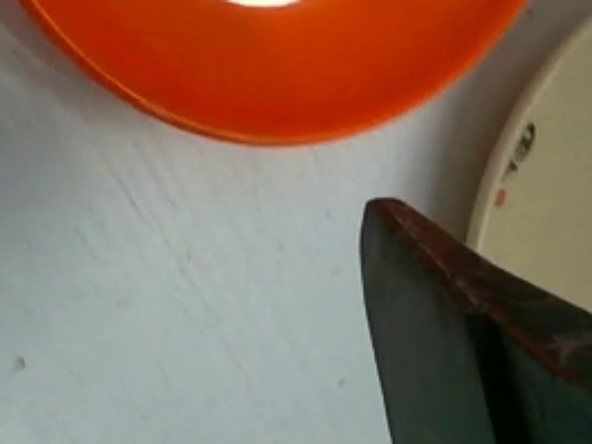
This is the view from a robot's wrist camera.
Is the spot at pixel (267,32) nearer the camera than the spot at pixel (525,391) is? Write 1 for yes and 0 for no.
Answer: 0
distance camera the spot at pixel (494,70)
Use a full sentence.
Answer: The spot at pixel (494,70) sits 23.6 cm from the camera.
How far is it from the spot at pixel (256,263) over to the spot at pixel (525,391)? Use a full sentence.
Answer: The vector from the spot at pixel (256,263) to the spot at pixel (525,391) has a length of 13.7 cm.
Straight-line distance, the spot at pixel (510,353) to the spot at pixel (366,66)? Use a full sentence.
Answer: The distance from the spot at pixel (510,353) to the spot at pixel (366,66) is 12.1 cm.
